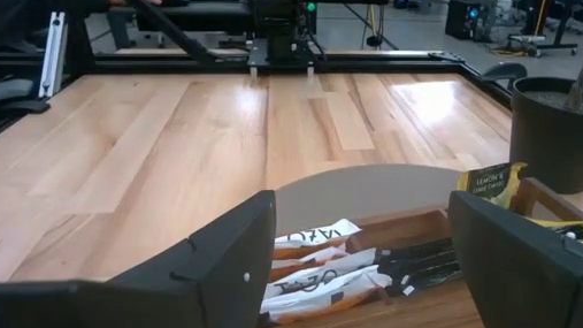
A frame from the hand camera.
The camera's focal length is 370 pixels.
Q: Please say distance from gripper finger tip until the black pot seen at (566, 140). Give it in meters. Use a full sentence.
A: From the fingertips, the distance to the black pot seen at (566, 140) comes to 0.335 metres.
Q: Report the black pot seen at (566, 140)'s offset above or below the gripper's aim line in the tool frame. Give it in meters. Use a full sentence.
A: The gripper's vertical error to the black pot seen at (566, 140), expressed in its own frame, is 0.070 metres down.
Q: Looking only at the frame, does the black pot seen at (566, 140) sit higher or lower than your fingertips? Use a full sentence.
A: The black pot seen at (566, 140) is higher in the frame.
